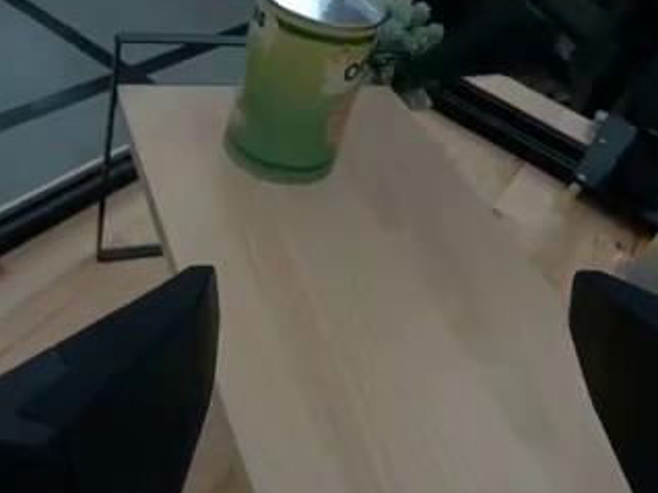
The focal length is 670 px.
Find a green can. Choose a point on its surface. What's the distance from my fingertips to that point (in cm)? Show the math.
Where the fingertips would meet: at (410, 306), depth: about 11.0 cm
Green can: at (300, 75), depth: about 32.9 cm
Forward = object depth - fingertip depth = 32.9 - 11.0 = 21.9 cm
Right of the fingertips: about -3.4 cm
Down from the fingertips: about -7.6 cm
Total distance = sqrt(forward^2 + right^2 + down^2) = sqrt(21.9^2 + (-3.4)^2 + (-7.6)^2) = 23.4 cm
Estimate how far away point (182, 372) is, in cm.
8.7
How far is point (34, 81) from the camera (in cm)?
206.2
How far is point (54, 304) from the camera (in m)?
0.440
